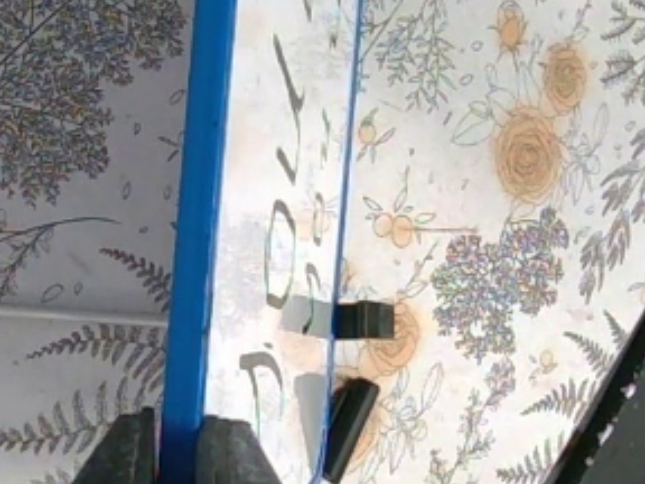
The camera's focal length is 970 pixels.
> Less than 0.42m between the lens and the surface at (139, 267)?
Yes.
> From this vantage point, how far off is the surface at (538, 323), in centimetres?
Around 44.4cm.
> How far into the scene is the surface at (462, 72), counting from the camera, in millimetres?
Around 416mm.
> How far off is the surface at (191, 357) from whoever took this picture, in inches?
Around 5.3in.
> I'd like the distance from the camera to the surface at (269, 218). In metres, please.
Around 0.180m.
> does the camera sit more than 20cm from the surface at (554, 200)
Yes.
